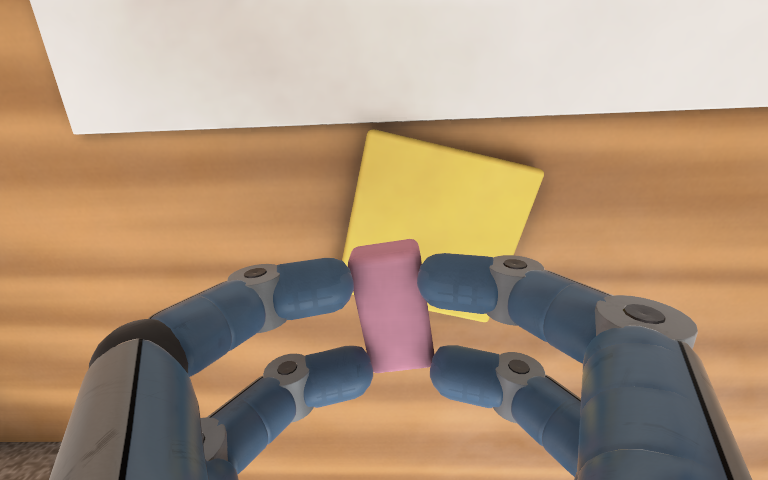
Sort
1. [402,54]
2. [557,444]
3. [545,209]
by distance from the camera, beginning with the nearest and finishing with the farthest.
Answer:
[557,444], [402,54], [545,209]

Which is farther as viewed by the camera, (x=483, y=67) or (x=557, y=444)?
(x=483, y=67)

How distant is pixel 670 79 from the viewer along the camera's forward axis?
17.4 cm

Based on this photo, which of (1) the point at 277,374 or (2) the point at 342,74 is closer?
(1) the point at 277,374

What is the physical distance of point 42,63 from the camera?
18.3 centimetres

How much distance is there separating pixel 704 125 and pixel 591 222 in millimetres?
76

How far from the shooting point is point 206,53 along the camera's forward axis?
175 millimetres

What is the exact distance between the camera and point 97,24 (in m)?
0.172

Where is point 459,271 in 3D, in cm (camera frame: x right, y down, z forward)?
(2.3, 1.0, 10.1)

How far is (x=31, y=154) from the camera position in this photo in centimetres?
20.0

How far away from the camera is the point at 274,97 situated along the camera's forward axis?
0.595ft

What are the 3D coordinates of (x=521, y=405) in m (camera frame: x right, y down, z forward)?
(0.042, 0.051, 0.102)

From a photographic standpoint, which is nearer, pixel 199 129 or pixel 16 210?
pixel 199 129

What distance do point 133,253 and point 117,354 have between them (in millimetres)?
192

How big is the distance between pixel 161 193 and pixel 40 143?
0.072 metres

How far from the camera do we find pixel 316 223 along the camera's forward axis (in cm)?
21.0

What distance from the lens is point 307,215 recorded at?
8.19 inches

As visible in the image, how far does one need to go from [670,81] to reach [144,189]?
0.303 m

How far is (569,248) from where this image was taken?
211 mm

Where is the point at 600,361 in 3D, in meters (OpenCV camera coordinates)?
(0.041, 0.023, 0.063)

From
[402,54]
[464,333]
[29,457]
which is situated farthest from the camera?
[29,457]

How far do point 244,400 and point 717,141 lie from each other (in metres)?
0.268

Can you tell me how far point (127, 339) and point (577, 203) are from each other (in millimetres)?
220
